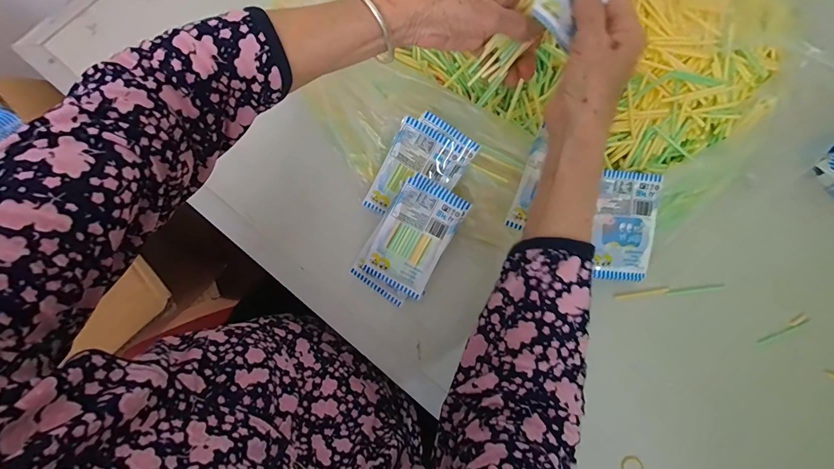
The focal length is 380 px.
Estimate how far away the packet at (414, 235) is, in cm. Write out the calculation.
Endpoints: (445, 187), (389, 286)
Physical span ≈ 11.3 cm
Apparent span = √((445 − 389)² + (286 − 187)²) = 114 px
Distance from the camera = focal length × physical span ÷ apparent span = 380 × 11.3 ÷ 114 = 37.7 cm
